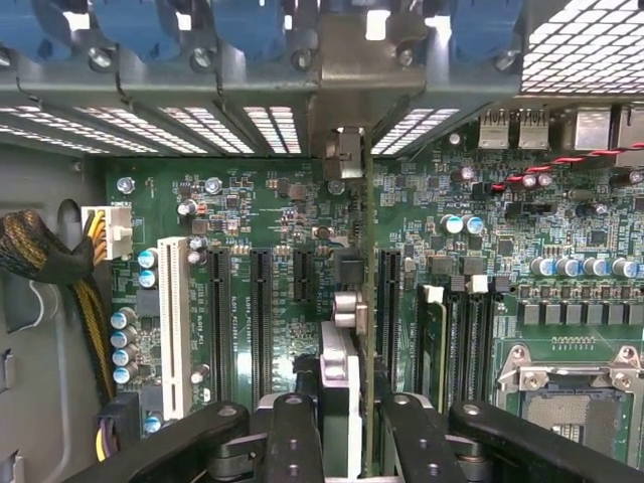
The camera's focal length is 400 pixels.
Tell me the distance between the camera and the motherboard at (261, 211). Measure in inches. Answer in JSON. -> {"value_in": 7.5}
Tell me the distance between the camera and the surface at (407, 266). Measure in inches. Answer in JSON. -> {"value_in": 7.6}
Tell me the distance between the camera and the surface at (77, 254). Measure in inches. Answer in JSON. -> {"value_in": 5.6}
Tell me the distance between the camera and the surface at (99, 331). Measure in inches. Answer in JSON. -> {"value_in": 7.3}
Tell me the distance between the camera and the surface at (154, 289). Measure in inches. Answer in JSON. -> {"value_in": 7.5}
Tell me the distance between the camera and the surface at (332, 42). Measure in inches. Answer in JSON. -> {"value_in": 3.1}
